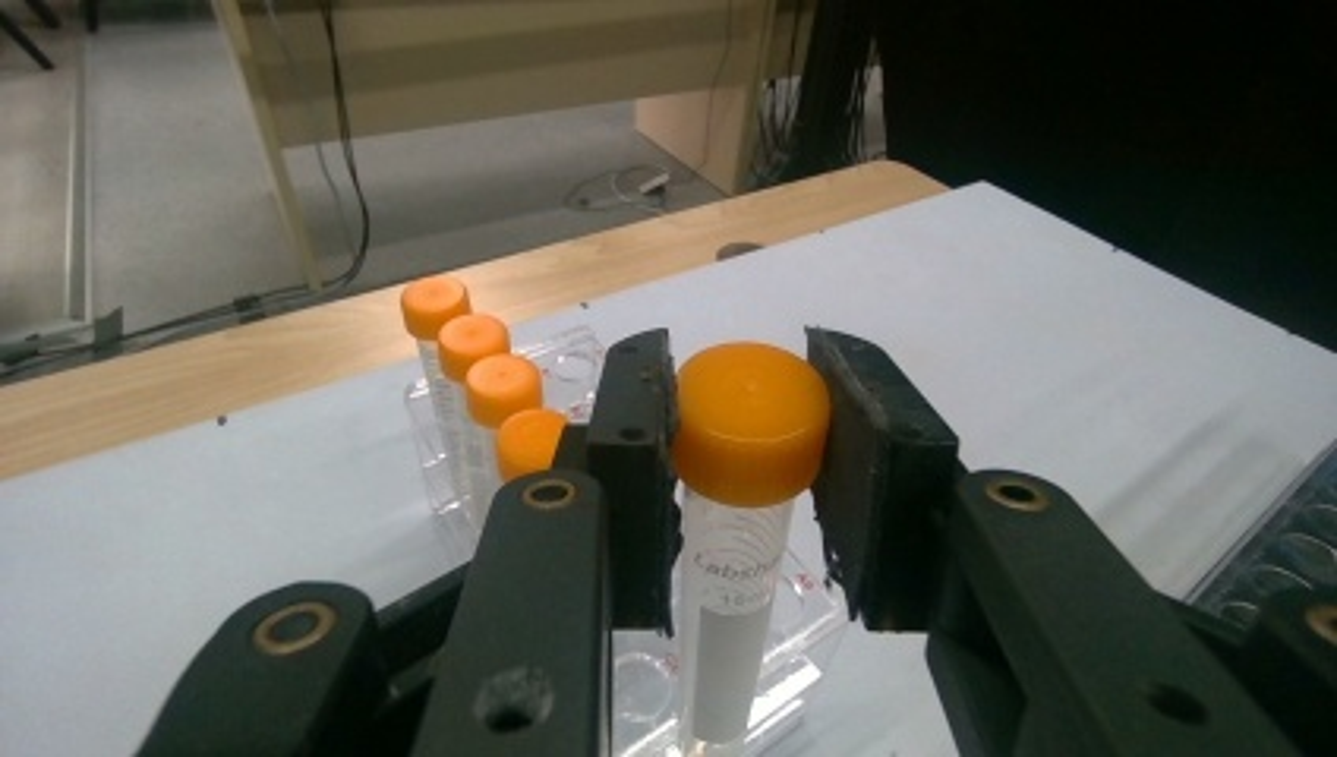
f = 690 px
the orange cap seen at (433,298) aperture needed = 21 mm
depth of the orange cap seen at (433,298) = 214 mm
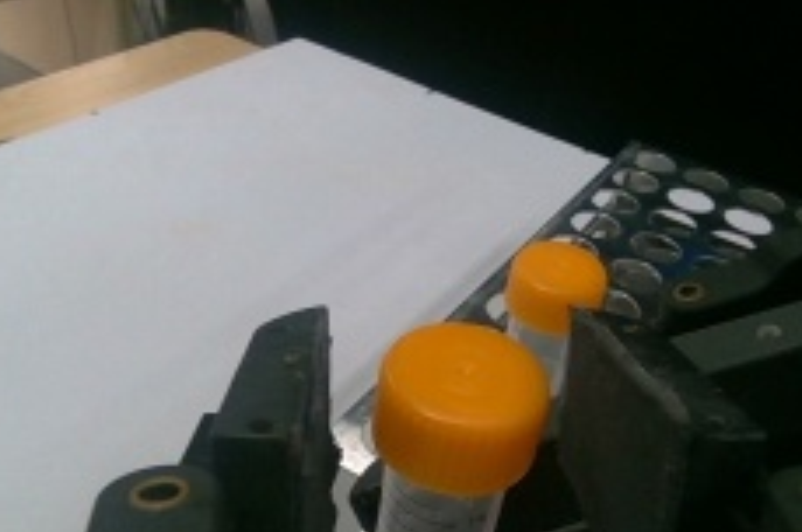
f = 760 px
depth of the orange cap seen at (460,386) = 92 mm
